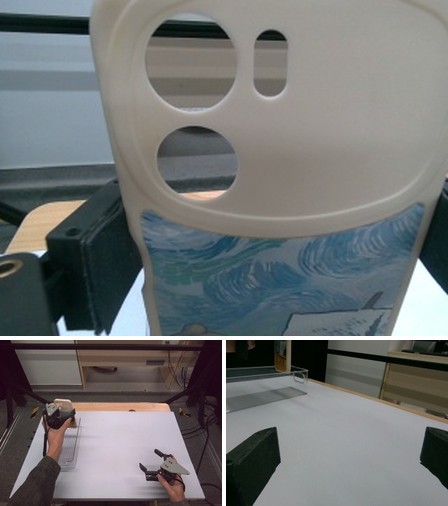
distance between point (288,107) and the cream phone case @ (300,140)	0.3 inches.
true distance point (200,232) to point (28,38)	51.5 inches.
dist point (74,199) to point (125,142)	54.9 inches.
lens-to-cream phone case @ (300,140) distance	2.5 inches.
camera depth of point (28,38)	43.2 inches.
